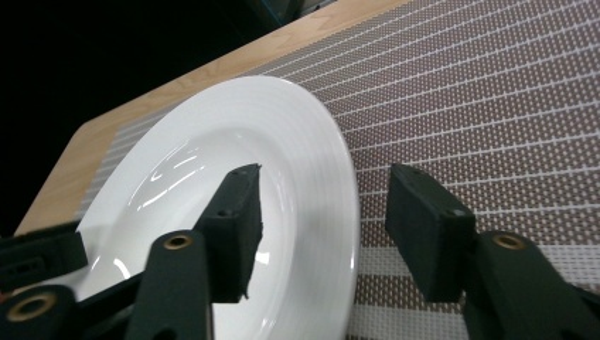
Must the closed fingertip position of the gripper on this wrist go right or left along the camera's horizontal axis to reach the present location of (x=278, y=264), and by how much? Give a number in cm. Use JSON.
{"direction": "left", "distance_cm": 1.9}

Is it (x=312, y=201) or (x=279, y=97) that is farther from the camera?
(x=279, y=97)

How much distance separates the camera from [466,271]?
0.073 m

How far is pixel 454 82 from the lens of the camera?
0.470 feet

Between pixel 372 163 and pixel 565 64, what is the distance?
84mm

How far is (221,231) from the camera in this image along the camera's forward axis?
0.071 m

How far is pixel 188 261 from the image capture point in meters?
0.062

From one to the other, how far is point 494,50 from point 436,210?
109 mm

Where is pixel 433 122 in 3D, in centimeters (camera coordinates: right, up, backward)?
(6.1, 2.1, -14.0)

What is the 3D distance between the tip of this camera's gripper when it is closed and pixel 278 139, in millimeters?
45

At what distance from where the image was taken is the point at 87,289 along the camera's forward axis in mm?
188

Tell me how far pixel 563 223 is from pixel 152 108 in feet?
1.210

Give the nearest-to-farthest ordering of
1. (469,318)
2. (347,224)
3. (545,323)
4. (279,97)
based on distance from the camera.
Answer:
(545,323) < (469,318) < (347,224) < (279,97)

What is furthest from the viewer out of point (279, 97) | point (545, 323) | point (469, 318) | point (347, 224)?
point (279, 97)

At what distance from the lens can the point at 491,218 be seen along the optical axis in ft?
0.357

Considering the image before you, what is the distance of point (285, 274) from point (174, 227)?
0.094m

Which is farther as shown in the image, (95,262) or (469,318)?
(95,262)

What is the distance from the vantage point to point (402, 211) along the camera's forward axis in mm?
90

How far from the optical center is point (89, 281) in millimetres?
191

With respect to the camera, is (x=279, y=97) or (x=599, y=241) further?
(x=279, y=97)

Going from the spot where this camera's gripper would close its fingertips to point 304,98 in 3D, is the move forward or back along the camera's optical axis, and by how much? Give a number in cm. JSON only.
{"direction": "forward", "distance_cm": 2.8}

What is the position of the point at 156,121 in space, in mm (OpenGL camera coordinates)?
(-152, 52, -326)

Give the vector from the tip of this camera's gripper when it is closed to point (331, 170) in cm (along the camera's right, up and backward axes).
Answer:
(0.3, 0.6, -0.2)

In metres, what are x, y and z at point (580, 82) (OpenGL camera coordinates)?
(0.104, 0.032, -0.113)

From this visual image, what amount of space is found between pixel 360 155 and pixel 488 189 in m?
0.059

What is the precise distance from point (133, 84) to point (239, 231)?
98.1cm

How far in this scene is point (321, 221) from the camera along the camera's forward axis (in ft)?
0.362
